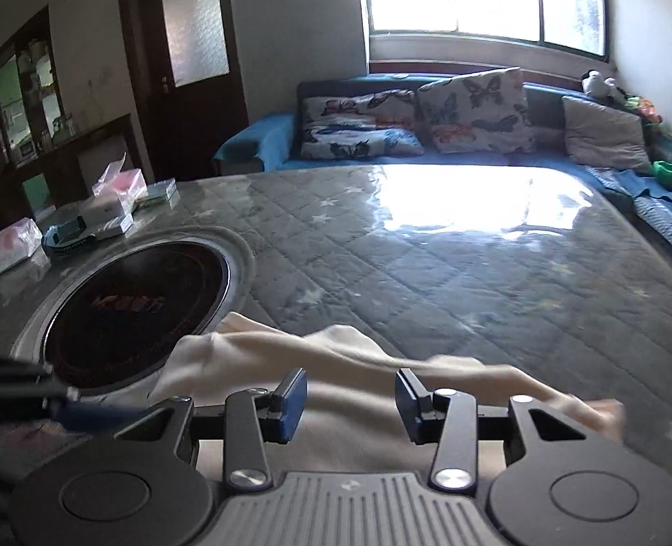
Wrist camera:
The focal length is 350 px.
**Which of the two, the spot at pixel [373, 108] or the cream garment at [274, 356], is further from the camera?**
spot at pixel [373, 108]

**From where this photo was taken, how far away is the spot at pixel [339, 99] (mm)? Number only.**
1780

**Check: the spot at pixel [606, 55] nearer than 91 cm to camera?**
No.

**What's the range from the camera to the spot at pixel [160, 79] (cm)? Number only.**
217.3

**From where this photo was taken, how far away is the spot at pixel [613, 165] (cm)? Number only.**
143.4

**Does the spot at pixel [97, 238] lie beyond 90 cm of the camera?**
No.

